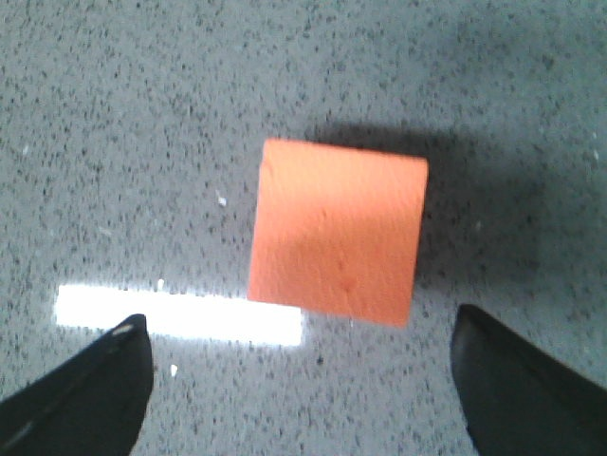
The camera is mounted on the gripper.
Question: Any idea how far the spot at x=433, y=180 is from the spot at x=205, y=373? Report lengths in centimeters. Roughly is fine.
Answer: Looks like 15 cm.

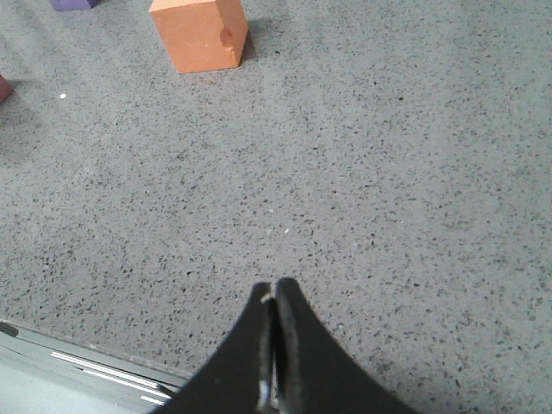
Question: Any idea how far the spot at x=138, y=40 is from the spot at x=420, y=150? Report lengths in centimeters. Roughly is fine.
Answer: Looks like 32 cm.

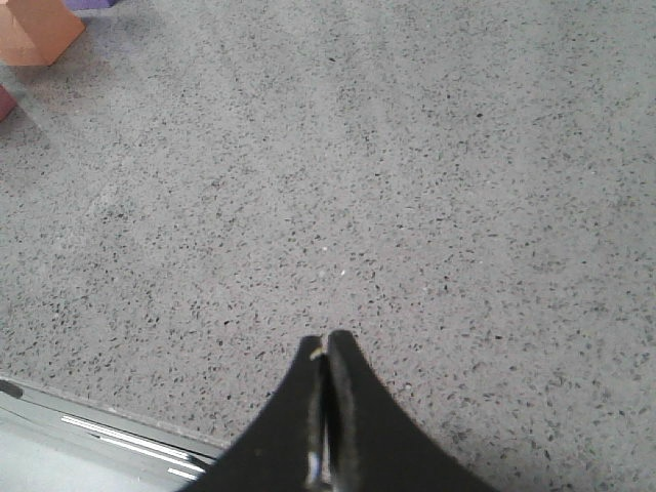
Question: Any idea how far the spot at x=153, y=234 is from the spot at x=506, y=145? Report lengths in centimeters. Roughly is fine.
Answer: Looks like 22 cm.

